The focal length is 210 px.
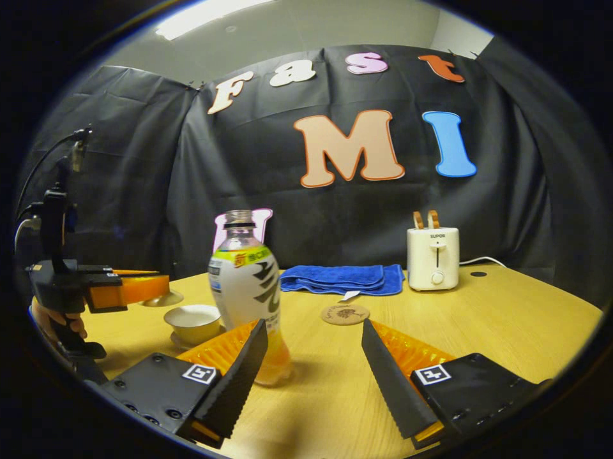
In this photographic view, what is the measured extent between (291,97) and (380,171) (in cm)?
56.5

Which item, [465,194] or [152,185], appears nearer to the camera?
[465,194]

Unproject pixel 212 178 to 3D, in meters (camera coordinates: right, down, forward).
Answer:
(-0.459, -0.285, 0.895)

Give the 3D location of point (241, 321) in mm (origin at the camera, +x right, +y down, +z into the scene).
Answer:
(-55, 86, 148)

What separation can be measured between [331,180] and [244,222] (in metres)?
0.591

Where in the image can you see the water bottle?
(246, 287)

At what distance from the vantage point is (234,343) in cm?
10.1

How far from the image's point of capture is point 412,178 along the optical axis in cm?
60.6

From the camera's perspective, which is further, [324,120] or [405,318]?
[324,120]

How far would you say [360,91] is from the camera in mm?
636

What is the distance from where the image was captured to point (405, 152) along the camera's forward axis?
0.602 meters

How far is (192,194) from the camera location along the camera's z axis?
0.893 m

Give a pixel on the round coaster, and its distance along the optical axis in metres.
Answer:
(346, 314), 0.359 metres

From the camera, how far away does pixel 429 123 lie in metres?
0.547

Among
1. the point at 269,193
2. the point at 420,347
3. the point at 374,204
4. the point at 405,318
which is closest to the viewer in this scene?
the point at 420,347

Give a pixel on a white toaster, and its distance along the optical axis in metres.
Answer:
(433, 257), 0.390 metres

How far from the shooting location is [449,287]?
1.229 ft

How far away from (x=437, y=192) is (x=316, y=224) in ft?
1.493

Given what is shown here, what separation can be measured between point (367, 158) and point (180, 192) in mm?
896

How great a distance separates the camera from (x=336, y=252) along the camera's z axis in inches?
29.14

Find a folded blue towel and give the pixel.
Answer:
[343,278]

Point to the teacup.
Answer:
[193, 322]
